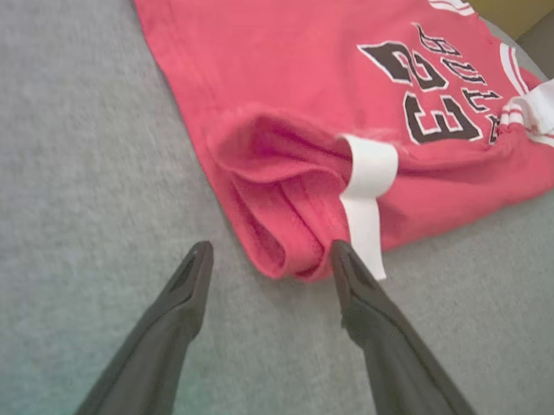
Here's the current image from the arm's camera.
Camera-wise, the spot at pixel (504, 340) or the spot at pixel (140, 182), which is closer? Between the spot at pixel (504, 340) and the spot at pixel (140, 182), the lens is nearest to the spot at pixel (140, 182).
Camera-wise, the spot at pixel (66, 274) or the spot at pixel (540, 100), which is closer? Between the spot at pixel (66, 274) and the spot at pixel (540, 100), the lens is nearest to the spot at pixel (66, 274).
Camera-wise, the spot at pixel (429, 311) or the spot at pixel (490, 317), which is closer? Between the spot at pixel (429, 311) and the spot at pixel (490, 317), the lens is nearest to the spot at pixel (429, 311).
Looking at this photo, what's the depth of the spot at pixel (112, 19) in mm? Looking through the camera, the spot at pixel (112, 19) is about 148 millimeters away.
